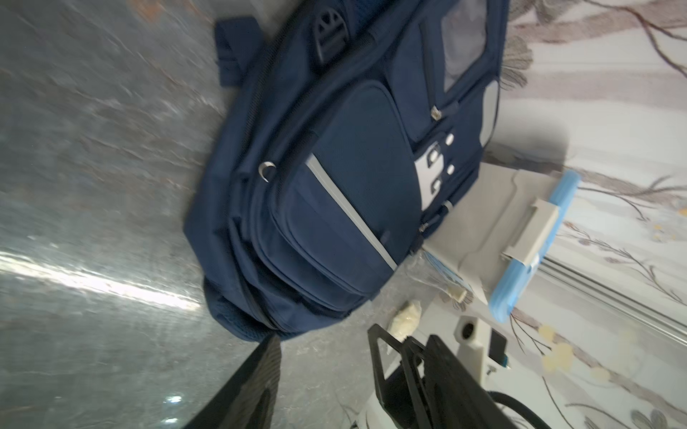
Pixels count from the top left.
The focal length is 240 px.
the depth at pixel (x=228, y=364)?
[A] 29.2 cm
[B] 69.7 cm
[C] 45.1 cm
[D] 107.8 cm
A
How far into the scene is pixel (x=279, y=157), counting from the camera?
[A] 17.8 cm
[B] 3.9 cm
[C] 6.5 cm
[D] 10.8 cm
A
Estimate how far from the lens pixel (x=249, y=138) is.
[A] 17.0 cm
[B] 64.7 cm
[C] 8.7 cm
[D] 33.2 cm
A
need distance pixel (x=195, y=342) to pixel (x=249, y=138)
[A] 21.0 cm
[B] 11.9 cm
A
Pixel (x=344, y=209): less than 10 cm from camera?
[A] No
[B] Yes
A
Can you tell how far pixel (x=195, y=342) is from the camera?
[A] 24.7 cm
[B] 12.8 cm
A
